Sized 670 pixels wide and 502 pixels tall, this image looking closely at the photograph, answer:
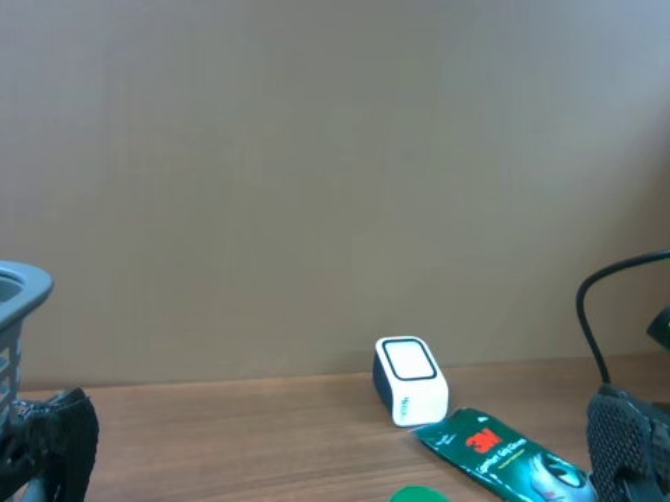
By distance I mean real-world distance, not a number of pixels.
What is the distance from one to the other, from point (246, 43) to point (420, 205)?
34.9cm

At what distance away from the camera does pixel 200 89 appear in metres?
0.61

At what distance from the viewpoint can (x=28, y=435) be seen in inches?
2.93

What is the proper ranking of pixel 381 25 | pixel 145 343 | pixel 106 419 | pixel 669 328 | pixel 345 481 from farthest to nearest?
pixel 145 343, pixel 381 25, pixel 345 481, pixel 669 328, pixel 106 419

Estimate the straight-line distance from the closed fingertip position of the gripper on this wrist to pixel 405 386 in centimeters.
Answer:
58.4

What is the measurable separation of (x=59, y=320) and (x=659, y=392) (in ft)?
3.30

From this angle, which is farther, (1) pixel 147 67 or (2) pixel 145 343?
(2) pixel 145 343

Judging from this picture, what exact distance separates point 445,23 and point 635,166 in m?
0.45

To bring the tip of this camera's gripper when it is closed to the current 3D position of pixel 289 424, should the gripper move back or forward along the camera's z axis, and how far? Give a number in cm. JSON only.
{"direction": "forward", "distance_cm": 54.7}

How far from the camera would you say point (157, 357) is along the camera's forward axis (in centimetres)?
70.3

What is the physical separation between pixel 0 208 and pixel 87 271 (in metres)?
0.13

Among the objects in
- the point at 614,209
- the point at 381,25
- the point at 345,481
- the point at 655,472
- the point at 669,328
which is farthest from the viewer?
the point at 614,209

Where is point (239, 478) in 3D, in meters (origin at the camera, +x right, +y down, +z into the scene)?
(-0.112, 0.269, 0.536)

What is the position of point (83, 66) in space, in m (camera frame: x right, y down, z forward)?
(-0.311, -0.229, 0.570)

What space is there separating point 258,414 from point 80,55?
1.731 ft

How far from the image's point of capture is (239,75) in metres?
0.61

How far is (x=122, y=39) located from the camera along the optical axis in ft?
1.87

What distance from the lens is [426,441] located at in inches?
23.91

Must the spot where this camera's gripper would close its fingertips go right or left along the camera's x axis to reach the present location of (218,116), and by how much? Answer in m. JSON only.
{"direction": "left", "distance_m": 0.160}

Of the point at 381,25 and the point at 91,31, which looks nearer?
the point at 91,31

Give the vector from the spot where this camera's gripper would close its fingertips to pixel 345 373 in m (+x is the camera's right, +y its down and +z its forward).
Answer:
(0.016, 0.178, 0.691)

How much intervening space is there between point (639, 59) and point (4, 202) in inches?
38.99

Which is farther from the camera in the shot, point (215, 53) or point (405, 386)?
point (405, 386)

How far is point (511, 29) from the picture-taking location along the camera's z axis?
67.8 cm

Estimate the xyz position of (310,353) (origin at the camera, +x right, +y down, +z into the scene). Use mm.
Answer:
(-40, 172, 761)

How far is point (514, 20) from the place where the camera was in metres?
0.68

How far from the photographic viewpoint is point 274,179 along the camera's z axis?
66.4cm
